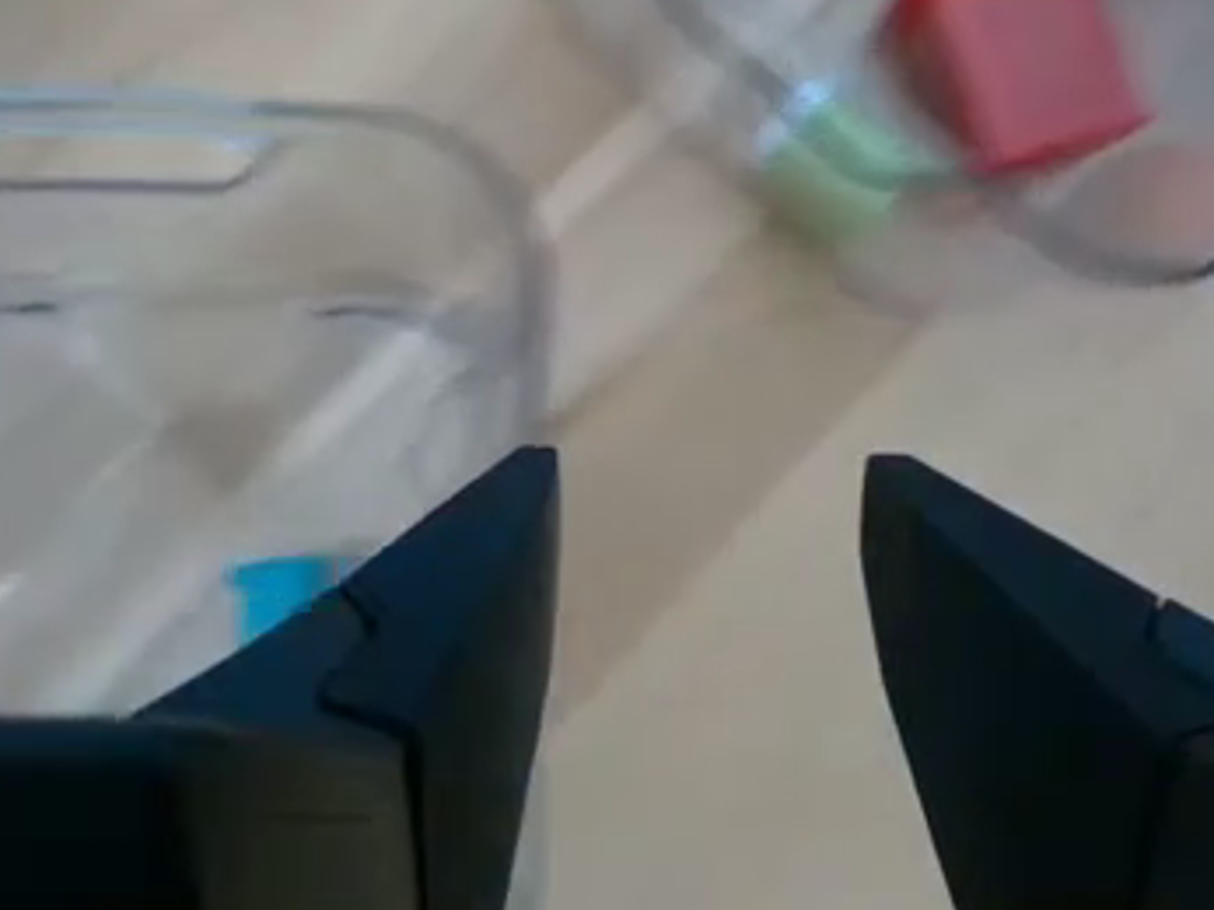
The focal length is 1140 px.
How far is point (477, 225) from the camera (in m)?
0.293
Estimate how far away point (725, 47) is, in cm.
30.8
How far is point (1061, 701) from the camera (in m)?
0.068
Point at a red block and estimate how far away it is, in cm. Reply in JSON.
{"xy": [1005, 33], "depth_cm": 28.6}
